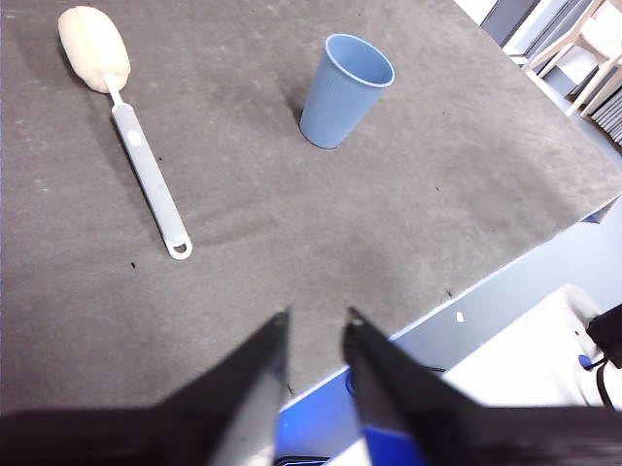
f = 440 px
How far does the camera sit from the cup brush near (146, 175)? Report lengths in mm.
383
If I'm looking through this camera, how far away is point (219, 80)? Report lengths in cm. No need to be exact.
53
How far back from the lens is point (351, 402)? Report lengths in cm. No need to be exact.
37
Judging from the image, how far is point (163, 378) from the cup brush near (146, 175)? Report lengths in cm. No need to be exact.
17
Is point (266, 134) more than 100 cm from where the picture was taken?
No
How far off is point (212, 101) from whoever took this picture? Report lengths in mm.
497
